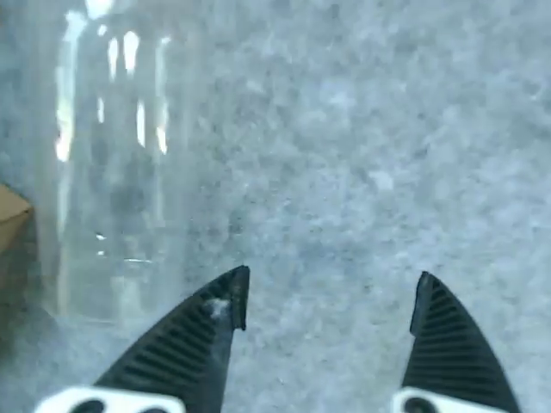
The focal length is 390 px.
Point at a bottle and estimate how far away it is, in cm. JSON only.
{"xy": [119, 88], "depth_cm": 12.5}
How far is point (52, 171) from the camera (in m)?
0.14
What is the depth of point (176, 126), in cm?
12.8
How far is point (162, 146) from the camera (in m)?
0.13
